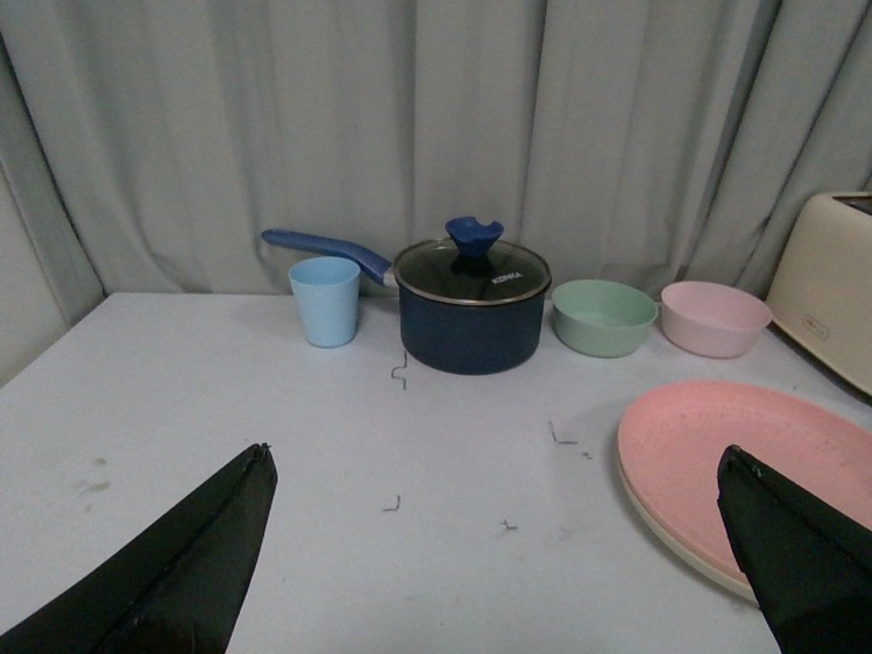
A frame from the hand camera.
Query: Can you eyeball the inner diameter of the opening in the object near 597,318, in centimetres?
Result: 10.9
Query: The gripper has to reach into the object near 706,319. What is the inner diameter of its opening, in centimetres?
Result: 10.8
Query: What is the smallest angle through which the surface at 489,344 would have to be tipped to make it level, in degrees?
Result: 83
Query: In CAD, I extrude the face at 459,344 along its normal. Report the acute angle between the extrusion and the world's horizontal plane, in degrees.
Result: 8
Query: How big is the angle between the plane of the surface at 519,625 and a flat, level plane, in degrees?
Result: 0
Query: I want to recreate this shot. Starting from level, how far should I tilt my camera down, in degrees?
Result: 30
